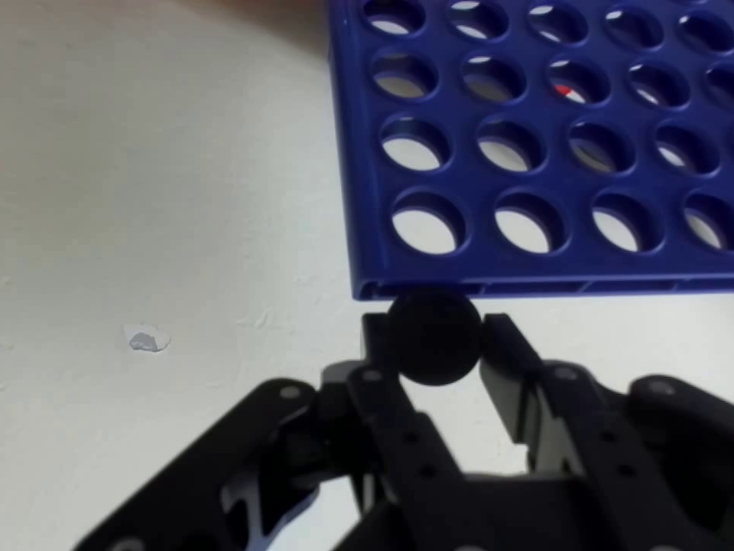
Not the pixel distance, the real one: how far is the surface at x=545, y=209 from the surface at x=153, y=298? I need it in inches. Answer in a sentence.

It's about 7.1in.

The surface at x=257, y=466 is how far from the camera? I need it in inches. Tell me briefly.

Roughly 3.8in.

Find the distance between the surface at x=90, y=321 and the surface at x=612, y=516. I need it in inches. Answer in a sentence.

It's about 8.9in.

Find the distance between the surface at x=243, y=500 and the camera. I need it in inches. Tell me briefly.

Roughly 3.7in.

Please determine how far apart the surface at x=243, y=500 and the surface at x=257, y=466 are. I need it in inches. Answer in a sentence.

It comes to 0.2in.

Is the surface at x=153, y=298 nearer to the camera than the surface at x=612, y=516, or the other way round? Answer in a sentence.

The surface at x=612, y=516 is in front.

